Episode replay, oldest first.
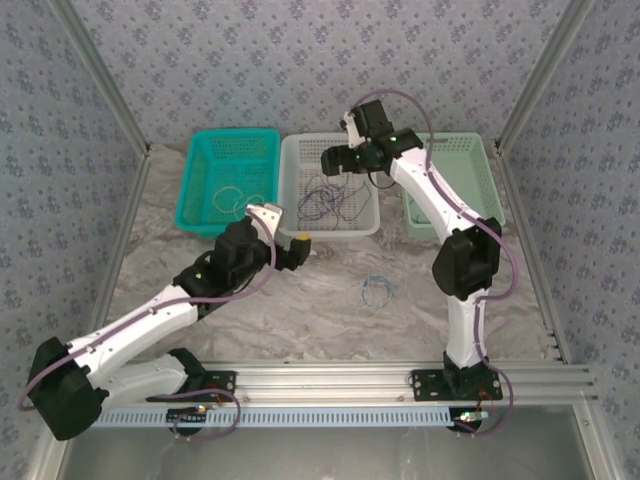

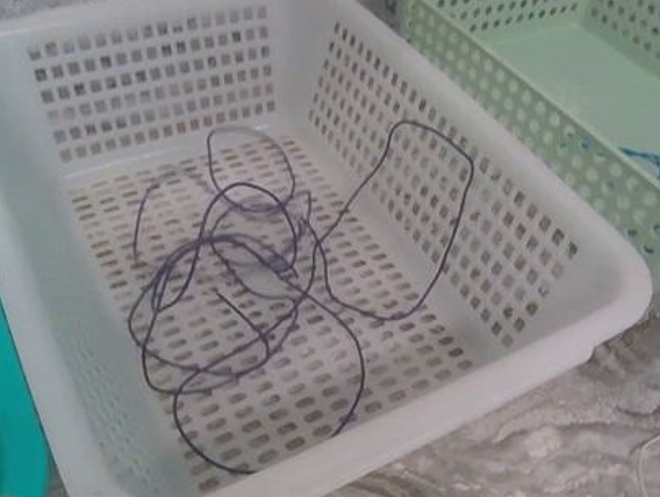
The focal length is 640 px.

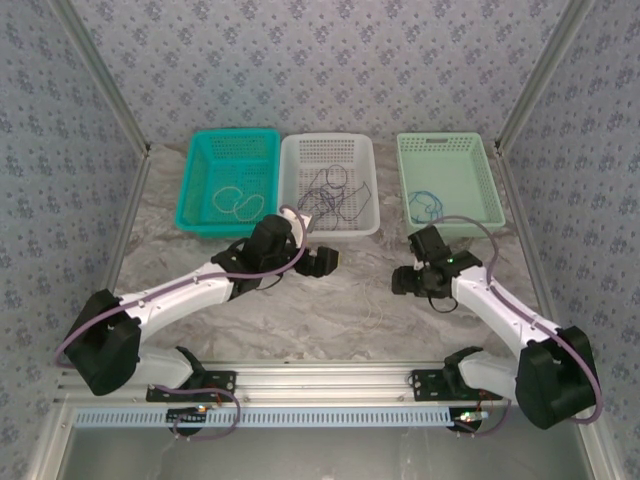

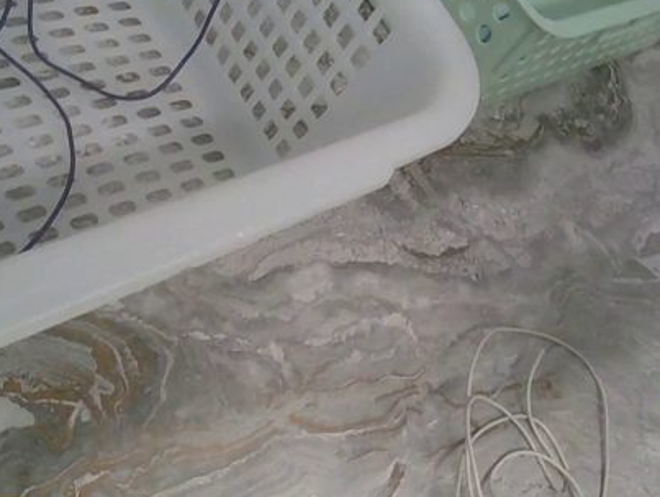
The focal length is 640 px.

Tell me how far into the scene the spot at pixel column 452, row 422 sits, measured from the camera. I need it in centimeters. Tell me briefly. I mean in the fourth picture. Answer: Looks like 27.8 centimeters.
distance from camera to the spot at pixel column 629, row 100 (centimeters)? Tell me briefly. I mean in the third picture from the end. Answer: It's about 59.2 centimeters away.
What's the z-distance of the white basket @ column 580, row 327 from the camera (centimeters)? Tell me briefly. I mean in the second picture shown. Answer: Roughly 26.7 centimeters from the viewpoint.
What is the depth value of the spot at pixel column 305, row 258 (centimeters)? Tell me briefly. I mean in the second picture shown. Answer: Looks like 41.7 centimeters.
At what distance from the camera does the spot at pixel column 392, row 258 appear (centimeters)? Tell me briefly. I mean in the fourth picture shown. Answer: It's about 30.7 centimeters away.
